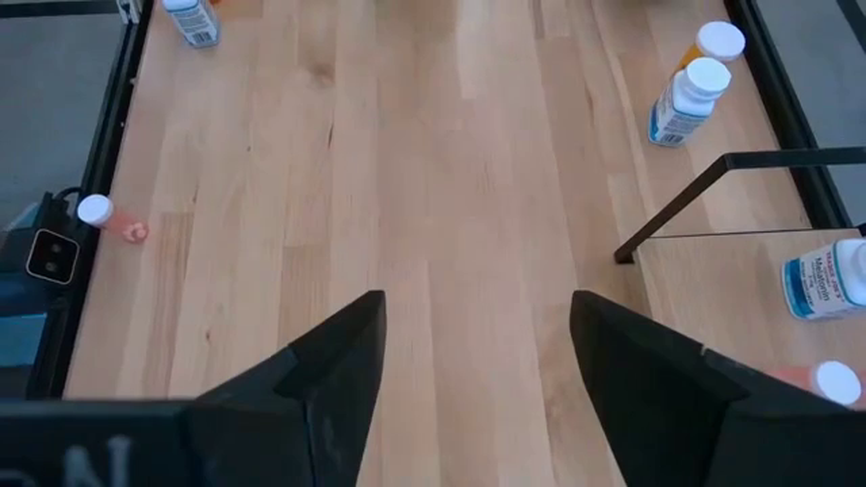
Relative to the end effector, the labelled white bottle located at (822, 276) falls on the right.
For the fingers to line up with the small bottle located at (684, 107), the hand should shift 230 mm to the right.
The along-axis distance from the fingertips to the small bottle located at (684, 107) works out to 337 mm.
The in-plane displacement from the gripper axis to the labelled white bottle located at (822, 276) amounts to 282 mm to the right and 83 mm down.
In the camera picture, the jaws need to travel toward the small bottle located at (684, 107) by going up.
